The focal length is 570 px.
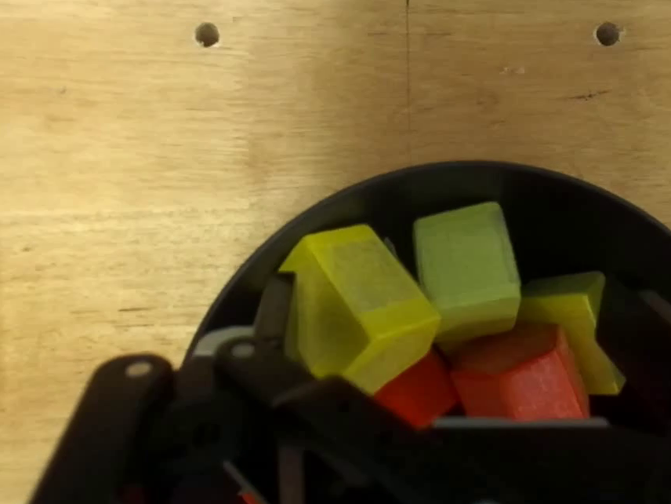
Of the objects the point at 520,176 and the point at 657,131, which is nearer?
the point at 520,176

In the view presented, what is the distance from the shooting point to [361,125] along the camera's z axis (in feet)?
0.743

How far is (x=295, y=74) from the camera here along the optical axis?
22.8cm

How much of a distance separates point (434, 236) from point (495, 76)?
85 millimetres

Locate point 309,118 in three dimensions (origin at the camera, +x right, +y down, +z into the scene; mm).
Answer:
(-10, -53, 227)

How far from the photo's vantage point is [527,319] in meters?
0.191

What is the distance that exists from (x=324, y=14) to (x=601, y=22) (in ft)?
0.363

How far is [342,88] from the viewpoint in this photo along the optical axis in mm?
227

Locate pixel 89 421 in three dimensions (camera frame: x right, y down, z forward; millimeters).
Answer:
(-39, 27, 94)

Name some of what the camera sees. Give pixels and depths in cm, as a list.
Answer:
- dark bowl (600,234): 16.9 cm
- red block (545,388): 16.4 cm
- tilted yellow block (365,281): 16.4 cm
- pale green block (462,274): 17.4 cm

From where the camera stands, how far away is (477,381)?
0.170 m

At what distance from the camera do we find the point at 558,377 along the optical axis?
0.165 m

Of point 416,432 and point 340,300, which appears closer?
point 416,432

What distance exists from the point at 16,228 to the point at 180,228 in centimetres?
6.4

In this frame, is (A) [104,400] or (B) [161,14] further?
(B) [161,14]

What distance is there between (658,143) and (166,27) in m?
0.200

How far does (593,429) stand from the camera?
0.311ft

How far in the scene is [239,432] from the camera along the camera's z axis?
0.116 meters
